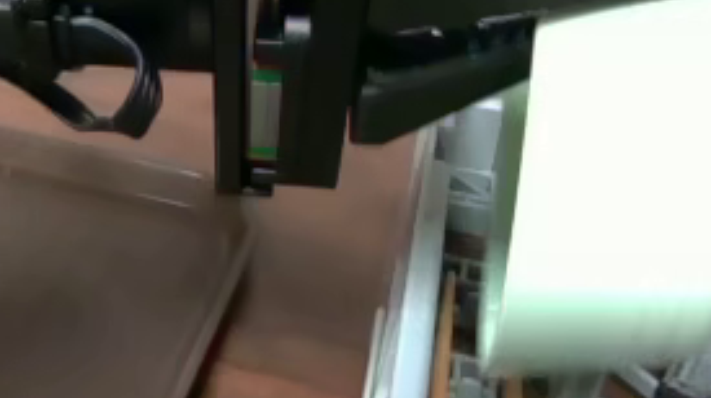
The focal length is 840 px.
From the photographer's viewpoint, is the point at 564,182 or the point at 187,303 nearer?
the point at 564,182

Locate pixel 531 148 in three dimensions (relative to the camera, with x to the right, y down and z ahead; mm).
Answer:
(33, -10, 168)

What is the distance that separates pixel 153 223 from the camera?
0.41 meters

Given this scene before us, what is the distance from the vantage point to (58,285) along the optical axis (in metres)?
0.36

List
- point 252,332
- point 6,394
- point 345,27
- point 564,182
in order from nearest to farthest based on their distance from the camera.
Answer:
1. point 345,27
2. point 564,182
3. point 6,394
4. point 252,332

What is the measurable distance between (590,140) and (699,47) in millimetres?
28

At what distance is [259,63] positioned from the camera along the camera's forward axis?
15.6cm

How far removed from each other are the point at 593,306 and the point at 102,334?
0.747 feet

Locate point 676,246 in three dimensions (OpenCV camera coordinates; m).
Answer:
(0.059, 0.009, 0.171)

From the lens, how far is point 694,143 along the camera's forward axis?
168mm

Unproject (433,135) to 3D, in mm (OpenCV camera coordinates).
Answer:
(28, -24, 327)

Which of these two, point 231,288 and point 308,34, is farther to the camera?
point 231,288

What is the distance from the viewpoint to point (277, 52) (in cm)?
15.4

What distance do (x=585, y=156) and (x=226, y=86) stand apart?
2.73 inches

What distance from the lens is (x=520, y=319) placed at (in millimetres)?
177

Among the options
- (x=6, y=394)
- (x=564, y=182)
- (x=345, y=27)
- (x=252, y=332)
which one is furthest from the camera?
(x=252, y=332)

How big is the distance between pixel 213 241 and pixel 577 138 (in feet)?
0.88

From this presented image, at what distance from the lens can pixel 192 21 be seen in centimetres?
15.4

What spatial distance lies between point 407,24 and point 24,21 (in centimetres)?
7.1

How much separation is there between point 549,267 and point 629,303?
0.058 ft

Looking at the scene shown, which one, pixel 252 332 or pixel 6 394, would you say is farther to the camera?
pixel 252 332

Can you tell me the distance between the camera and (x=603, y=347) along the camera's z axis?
7.20 inches

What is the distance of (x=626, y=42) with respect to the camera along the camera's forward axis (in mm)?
170
